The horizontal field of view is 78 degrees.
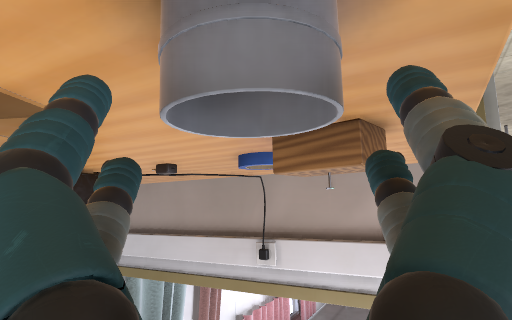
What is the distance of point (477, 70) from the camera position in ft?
0.839

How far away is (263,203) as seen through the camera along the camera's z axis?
4.247 ft

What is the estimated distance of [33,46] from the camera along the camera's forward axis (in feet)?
0.651

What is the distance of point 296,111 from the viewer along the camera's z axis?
190 millimetres

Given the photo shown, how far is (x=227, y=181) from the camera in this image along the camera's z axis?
4.573 ft

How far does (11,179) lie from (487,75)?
326mm

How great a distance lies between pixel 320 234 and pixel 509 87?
7.986 feet

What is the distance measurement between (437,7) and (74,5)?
188 millimetres

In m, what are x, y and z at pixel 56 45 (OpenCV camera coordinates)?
(-0.124, -0.071, 0.198)

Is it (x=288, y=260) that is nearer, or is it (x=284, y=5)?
(x=284, y=5)

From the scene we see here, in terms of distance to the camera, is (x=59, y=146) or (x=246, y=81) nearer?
(x=59, y=146)

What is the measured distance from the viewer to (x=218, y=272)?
1.376 metres

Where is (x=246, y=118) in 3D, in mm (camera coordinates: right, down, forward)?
(-6, -26, 199)

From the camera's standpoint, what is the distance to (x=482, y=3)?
0.548ft

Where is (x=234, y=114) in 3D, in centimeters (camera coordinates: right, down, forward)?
(-1.3, -2.8, 19.8)

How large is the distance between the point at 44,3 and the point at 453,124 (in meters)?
0.185

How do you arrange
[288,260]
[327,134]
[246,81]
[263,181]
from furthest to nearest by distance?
[263,181] > [288,260] > [327,134] > [246,81]

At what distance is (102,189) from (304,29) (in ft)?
0.321

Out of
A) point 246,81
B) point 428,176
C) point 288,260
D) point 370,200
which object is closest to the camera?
point 428,176

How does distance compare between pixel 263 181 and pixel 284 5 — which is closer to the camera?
pixel 284 5

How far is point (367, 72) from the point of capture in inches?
9.98

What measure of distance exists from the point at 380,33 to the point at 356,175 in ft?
3.209

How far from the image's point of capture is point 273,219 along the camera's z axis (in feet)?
4.151
